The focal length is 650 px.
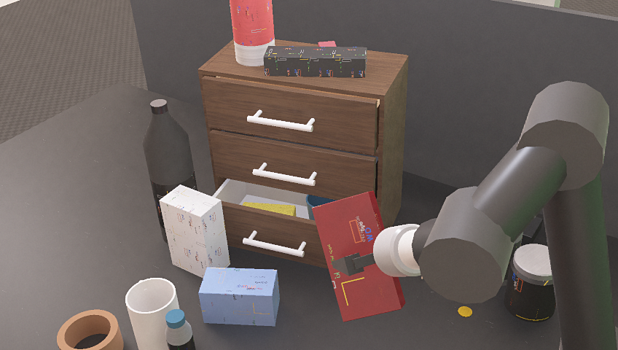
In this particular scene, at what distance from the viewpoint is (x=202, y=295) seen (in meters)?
1.12

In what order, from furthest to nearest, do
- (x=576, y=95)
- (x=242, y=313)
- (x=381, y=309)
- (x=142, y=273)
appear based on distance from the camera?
(x=142, y=273) > (x=242, y=313) > (x=381, y=309) > (x=576, y=95)

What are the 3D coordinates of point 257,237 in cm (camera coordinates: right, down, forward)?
(-10.1, 12.3, 127.6)

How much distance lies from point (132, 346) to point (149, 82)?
116.2 cm

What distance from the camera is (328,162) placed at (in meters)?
1.20

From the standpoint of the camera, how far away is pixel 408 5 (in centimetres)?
143.7

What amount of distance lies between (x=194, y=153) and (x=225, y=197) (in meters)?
0.31

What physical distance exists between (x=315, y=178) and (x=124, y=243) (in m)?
0.44

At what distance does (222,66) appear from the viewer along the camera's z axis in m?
1.21

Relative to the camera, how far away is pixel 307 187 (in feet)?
4.10

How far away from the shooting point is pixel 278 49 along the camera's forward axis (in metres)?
1.17

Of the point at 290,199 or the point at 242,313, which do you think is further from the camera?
the point at 290,199

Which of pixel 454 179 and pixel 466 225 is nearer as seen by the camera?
pixel 466 225

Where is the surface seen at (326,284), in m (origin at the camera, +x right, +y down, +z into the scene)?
(0.034, 0.207, 1.233)

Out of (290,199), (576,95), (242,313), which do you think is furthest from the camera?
(290,199)

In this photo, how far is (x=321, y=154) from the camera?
3.915 ft

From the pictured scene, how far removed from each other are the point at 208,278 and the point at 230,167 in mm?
247

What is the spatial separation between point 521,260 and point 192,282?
0.61 metres

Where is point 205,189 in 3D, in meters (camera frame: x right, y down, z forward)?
(-0.240, 0.033, 1.505)

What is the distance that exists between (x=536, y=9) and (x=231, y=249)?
77.7cm

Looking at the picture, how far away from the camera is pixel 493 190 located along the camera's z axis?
0.71m

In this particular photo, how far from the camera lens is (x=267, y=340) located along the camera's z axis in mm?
1123
